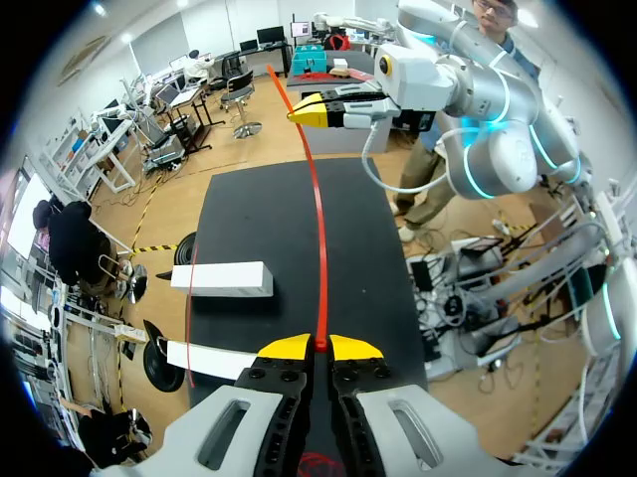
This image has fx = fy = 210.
Is the spot at (232, 336) further back in the scene than the spot at (255, 211)? Reply YES or NO.
Answer: NO
If I drew a straight line from the spot at (232, 336) to the spot at (403, 258), how long would it be?
Answer: Roughly 551 millimetres.
Is it the spot at (403, 258) or the spot at (433, 210) that's farther from the camera?
Answer: The spot at (433, 210), by depth.
The spot at (285, 171) or the spot at (329, 281), farther from camera?
Answer: My answer is the spot at (285, 171).
